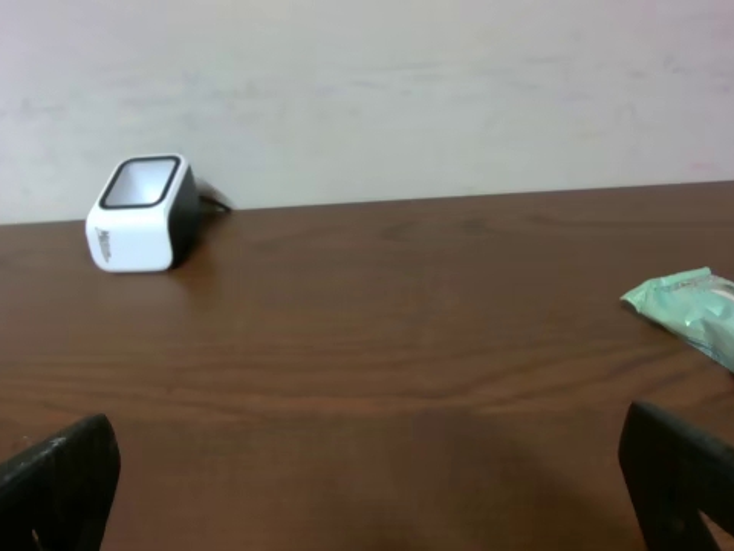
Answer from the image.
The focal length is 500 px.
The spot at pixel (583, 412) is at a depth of 12 inches.
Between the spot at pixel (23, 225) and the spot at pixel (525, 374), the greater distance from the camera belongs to the spot at pixel (23, 225).
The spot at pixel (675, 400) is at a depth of 12 inches.
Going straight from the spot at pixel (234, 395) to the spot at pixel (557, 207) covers 16 inches.
